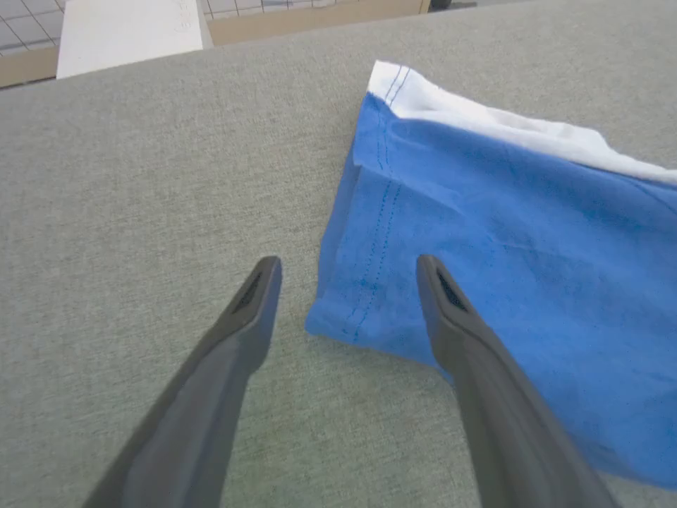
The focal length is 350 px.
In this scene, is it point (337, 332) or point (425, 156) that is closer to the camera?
point (337, 332)

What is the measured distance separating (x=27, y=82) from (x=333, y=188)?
83.2cm

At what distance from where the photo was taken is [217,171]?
18.3cm

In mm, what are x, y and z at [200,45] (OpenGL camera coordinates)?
(-211, 319, -507)

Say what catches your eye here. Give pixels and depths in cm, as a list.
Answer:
- garment [556,281]: 16.2 cm

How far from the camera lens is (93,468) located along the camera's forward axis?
131mm

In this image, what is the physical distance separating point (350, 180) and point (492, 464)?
0.450ft

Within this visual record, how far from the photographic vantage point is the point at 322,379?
146 mm

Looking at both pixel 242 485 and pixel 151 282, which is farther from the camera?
pixel 151 282

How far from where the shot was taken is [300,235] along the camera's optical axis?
170 millimetres

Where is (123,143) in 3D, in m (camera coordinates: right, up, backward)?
(-0.122, 0.063, -0.190)

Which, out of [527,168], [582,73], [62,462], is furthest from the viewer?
[582,73]

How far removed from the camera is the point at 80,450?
5.23 inches

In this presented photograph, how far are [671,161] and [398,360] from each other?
0.678 feet

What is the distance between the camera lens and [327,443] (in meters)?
0.137

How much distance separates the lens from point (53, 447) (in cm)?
13.3

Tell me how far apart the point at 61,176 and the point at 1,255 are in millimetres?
49

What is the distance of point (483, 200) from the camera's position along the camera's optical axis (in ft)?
0.585
